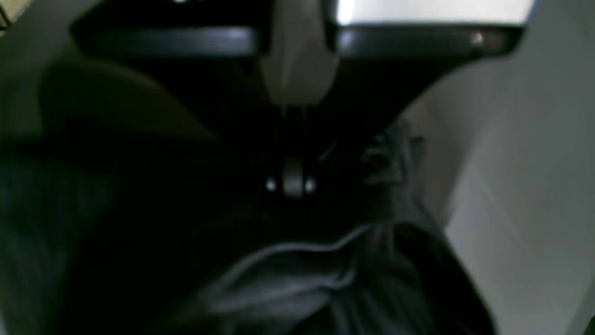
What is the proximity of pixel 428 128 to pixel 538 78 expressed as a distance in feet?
0.416

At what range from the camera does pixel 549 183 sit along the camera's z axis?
22.4 centimetres

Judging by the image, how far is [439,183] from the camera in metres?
0.177

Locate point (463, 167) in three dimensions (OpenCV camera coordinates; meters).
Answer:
(0.123, 0.001, 0.184)

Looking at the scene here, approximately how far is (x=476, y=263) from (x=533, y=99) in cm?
14.5

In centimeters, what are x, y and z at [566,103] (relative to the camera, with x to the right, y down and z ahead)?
(25.4, -6.0, 22.6)

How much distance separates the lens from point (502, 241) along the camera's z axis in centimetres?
20.6

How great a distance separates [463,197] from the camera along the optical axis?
0.186 meters

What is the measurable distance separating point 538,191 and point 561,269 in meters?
0.110

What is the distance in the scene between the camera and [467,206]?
0.618 ft

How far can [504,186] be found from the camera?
0.201 m

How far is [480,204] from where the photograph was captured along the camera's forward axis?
0.194 metres

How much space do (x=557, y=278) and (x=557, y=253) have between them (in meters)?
0.031

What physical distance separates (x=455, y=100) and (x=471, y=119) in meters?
0.021

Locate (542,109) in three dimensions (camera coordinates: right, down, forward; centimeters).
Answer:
(21.1, -4.9, 21.2)

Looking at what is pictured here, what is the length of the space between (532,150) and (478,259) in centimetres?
10.5

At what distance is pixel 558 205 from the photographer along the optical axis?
235 millimetres

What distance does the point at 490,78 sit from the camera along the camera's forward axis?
7.28 inches
